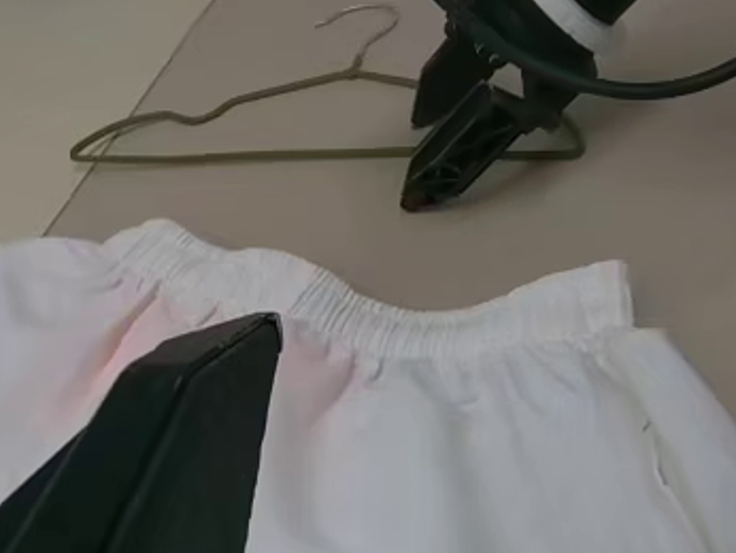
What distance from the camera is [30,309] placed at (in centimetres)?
38.6

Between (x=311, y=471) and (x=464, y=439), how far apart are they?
0.054 meters

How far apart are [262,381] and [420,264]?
0.266m

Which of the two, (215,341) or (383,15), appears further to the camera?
(383,15)

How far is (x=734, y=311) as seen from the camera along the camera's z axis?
29.8cm

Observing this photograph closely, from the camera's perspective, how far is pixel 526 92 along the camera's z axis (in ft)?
1.199

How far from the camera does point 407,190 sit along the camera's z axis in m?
0.383

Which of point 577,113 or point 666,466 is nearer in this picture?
point 666,466

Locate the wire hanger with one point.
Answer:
(286, 128)

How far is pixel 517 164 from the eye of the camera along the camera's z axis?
39.5 centimetres

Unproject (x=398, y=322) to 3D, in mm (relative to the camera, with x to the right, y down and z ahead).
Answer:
(13, 18, 331)

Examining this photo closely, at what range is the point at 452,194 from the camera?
1.259ft

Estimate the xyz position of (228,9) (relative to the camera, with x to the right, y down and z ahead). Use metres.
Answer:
(-0.098, -0.192, 0.624)

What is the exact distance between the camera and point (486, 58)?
37.1cm

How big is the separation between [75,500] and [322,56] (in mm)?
485

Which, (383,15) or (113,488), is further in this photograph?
(383,15)

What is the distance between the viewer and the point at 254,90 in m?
0.516

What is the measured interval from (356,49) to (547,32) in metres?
0.194
